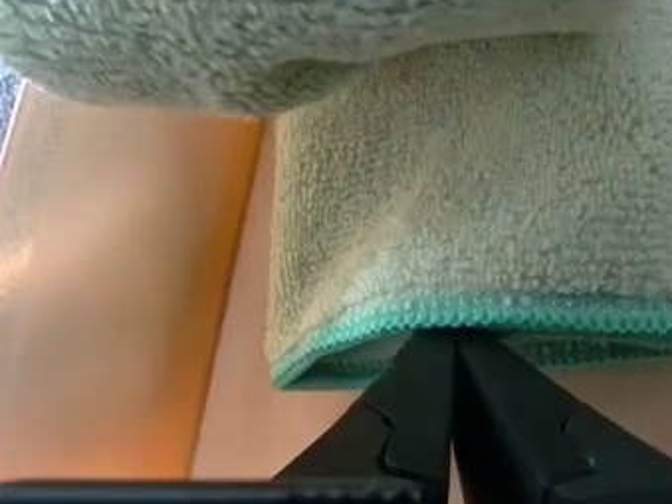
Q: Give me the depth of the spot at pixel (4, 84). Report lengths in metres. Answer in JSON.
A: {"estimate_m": 0.16}
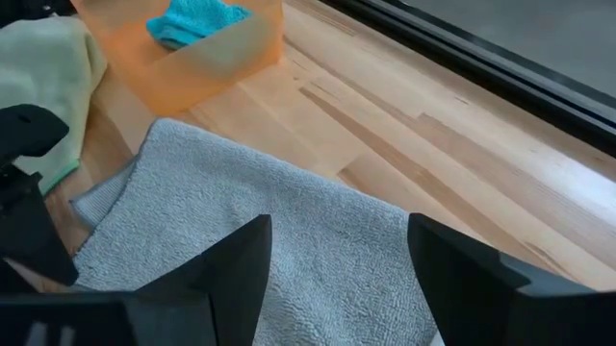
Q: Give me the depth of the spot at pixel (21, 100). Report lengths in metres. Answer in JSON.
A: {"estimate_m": 0.35}
